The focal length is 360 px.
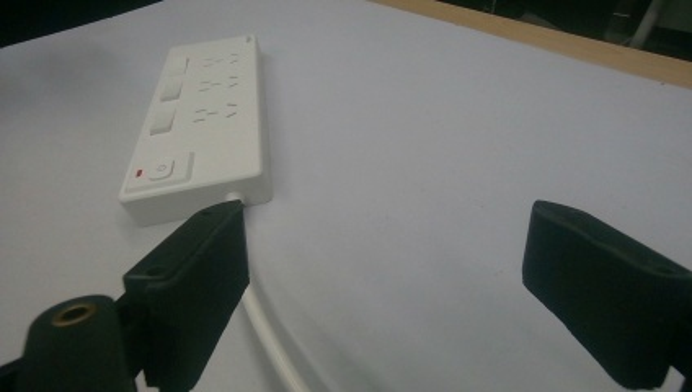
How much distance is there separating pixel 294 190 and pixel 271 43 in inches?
9.28

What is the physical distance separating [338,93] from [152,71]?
20.0 cm

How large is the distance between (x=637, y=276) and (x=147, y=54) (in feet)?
1.49

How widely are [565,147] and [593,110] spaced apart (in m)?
0.06

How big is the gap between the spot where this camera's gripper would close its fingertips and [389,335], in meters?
0.08

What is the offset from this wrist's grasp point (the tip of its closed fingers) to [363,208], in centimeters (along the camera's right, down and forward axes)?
(0.2, 0.1, 10.5)

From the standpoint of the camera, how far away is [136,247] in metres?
0.21

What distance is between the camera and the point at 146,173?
0.702 ft

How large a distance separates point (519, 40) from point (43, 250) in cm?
46.8

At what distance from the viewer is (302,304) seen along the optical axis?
0.18 meters

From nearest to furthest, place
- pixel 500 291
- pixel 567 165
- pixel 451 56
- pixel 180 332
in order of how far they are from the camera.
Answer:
1. pixel 180 332
2. pixel 500 291
3. pixel 567 165
4. pixel 451 56

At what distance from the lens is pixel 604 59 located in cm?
35.4

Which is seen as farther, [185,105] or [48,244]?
[185,105]

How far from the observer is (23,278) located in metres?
0.19

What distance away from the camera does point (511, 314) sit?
0.547 feet

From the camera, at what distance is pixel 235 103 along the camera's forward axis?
265 mm

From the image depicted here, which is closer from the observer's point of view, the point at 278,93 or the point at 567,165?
the point at 567,165

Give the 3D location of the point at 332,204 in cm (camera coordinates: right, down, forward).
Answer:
(-0.8, 0.6, 22.1)

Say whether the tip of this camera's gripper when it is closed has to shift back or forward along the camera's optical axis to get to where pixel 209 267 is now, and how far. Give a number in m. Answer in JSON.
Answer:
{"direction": "back", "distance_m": 0.039}

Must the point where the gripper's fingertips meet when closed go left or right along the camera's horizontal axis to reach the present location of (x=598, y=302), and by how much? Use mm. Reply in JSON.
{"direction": "right", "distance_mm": 44}

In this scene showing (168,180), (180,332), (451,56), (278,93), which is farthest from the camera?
(451,56)

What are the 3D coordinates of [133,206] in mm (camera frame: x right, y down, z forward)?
(-123, 6, 205)

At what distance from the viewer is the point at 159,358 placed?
0.205 ft

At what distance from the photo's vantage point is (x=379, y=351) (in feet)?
0.52

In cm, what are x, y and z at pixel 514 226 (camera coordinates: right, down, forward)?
(9.7, 1.8, 20.3)

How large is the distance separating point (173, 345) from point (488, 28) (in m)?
0.47

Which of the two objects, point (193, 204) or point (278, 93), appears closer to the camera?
point (193, 204)
